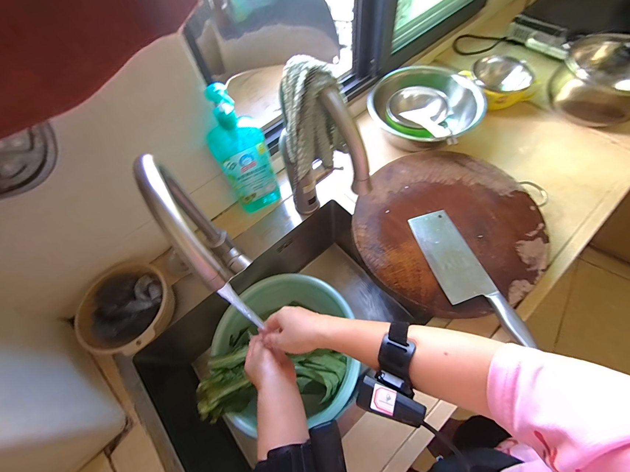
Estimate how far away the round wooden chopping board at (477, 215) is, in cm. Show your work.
Endpoints: (351, 231), (547, 233)
Actual span ≈ 39.8 cm
Apparent span = √((547 − 351)² + (233 − 231)²) = 196 px
Focal length ≈ 280 px
Distance = focal length × actual span / apparent span = 280 × 39.8 / 196 = 56.9 cm
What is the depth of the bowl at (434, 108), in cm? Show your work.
Endpoints: (366, 107), (487, 107)
Actual span ≈ 29.3 cm
Apparent span = 487 − 366 = 121 px
Distance = focal length × actual span / apparent span = 280 × 29.3 / 121 = 67.8 cm
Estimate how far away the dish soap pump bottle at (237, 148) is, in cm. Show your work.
Endpoints: (206, 86), (272, 203)
Actual span ≈ 26.7 cm
Apparent span = √((272 − 206)² + (203 − 86)²) = 134 px
Distance = focal length × actual span / apparent span = 280 × 26.7 / 134 = 55.8 cm
